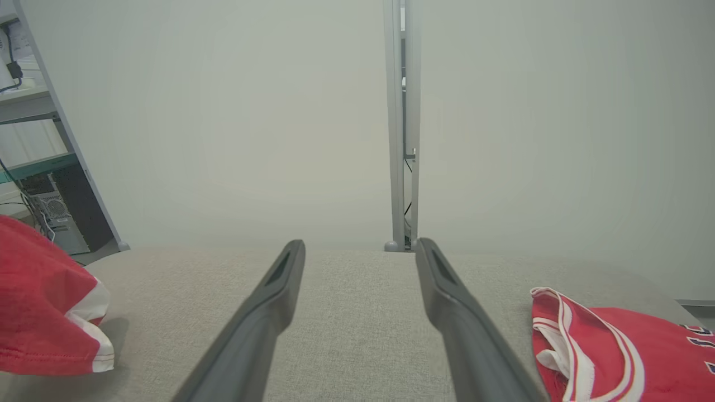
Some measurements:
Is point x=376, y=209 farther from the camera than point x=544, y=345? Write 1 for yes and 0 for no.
1

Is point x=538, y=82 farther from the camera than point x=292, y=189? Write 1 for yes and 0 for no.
0

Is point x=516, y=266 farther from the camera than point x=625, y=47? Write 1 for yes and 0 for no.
0

